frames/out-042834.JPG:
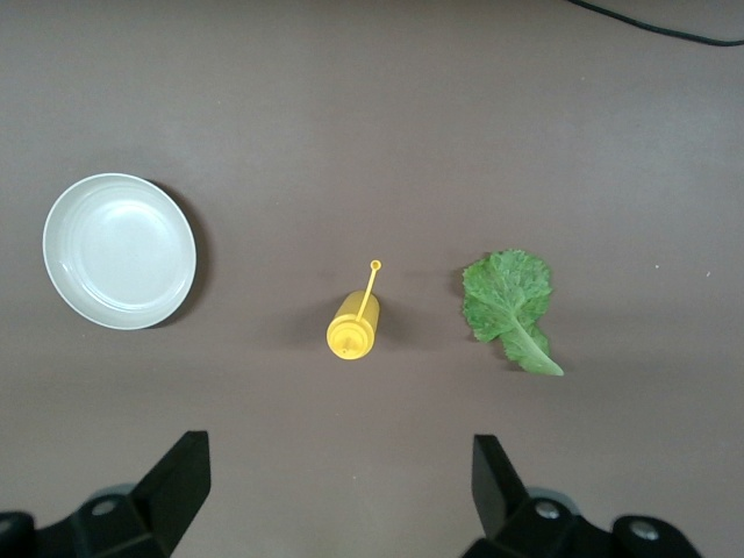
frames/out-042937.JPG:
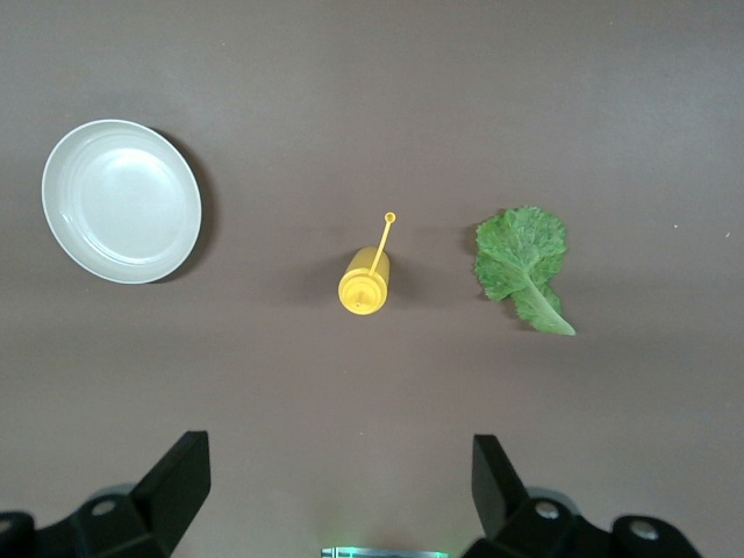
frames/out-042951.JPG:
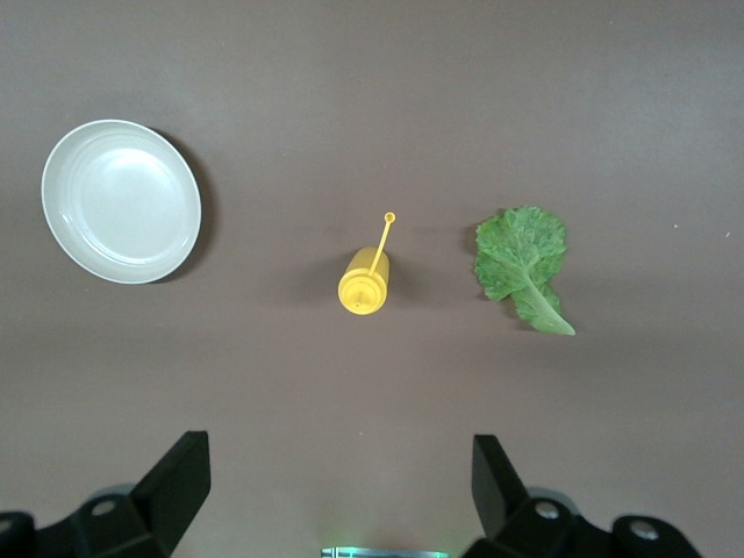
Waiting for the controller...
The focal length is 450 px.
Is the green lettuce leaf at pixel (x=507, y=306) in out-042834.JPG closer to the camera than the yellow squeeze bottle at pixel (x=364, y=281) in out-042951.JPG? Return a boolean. false
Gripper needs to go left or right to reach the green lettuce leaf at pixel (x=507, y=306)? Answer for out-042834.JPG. right
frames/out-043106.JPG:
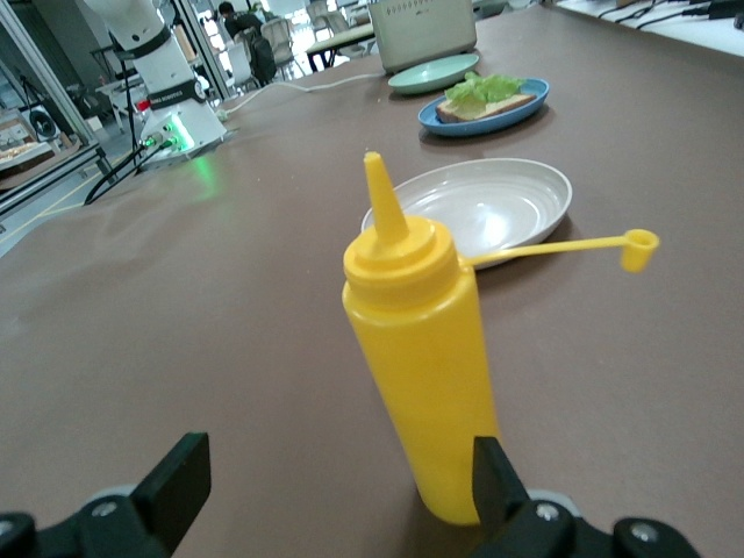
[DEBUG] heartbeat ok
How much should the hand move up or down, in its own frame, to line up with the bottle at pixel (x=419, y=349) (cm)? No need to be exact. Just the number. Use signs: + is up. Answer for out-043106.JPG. +4
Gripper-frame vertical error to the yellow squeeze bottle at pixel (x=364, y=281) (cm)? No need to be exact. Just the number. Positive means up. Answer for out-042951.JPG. +3
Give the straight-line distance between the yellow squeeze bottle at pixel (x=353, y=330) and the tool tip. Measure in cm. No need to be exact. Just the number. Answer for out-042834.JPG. 27
